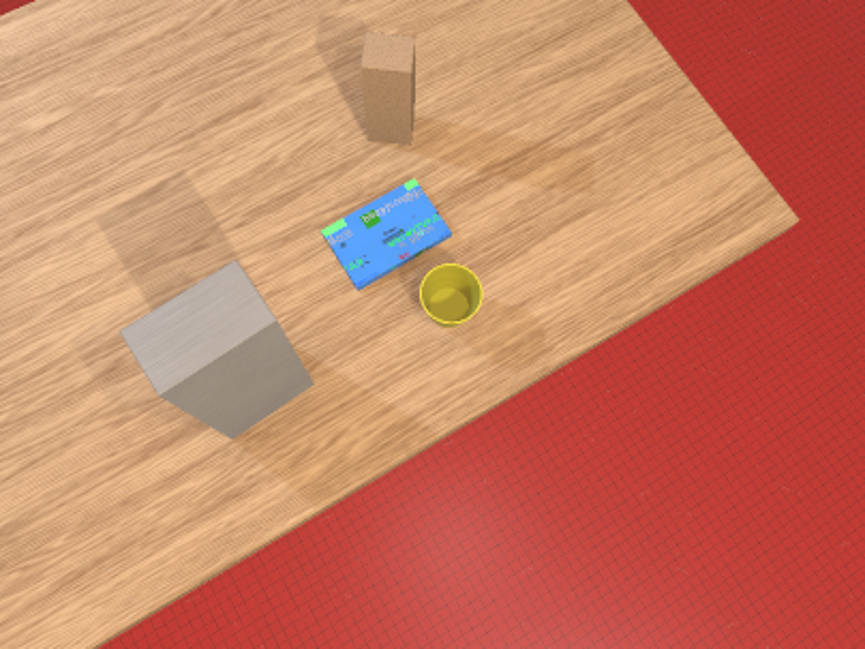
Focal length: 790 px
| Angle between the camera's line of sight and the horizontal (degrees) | 75 |
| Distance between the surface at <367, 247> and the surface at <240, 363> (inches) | 8 |
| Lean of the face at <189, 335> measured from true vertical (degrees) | 90 |
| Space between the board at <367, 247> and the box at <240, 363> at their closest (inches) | 3 |
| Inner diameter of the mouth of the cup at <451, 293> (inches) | 2 |
